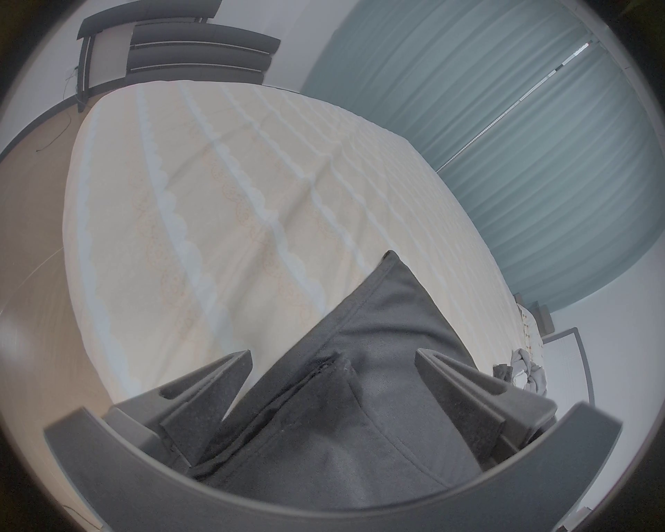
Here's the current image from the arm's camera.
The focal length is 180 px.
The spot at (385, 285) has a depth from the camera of 20.1 cm.
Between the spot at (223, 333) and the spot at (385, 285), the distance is 16.6 cm.
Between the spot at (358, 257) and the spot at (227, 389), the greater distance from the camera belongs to the spot at (358, 257).
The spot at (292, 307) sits 13.7 cm from the camera.
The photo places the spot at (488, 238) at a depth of 115.7 cm.
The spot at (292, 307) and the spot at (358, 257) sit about 10.1 cm from each other.
